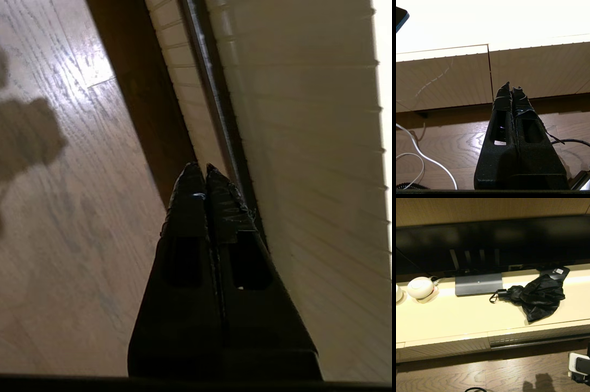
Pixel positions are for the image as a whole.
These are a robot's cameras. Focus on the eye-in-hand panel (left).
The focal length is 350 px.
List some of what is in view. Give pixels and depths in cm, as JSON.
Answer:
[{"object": "drawer", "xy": [311, 164], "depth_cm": 22.7}]

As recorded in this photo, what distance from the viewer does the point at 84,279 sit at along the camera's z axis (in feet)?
2.00

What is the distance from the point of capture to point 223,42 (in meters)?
0.26

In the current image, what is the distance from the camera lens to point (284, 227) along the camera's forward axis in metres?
0.30

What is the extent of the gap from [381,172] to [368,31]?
0.06 m

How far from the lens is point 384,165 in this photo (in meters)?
0.17

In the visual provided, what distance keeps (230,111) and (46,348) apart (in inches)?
22.10

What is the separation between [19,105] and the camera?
19.10 inches

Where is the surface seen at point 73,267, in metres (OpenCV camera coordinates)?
(-0.211, 0.123, 0.594)

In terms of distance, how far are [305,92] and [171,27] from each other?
0.19 metres

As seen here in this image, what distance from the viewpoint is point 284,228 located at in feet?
0.99

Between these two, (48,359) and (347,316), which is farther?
(48,359)

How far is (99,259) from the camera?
23.93 inches

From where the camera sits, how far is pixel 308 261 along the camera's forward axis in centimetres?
28.5

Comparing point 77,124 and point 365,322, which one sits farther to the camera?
point 77,124

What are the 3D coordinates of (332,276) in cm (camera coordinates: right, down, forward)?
(9.7, 5.8, 26.0)

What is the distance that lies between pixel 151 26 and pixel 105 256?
0.38m
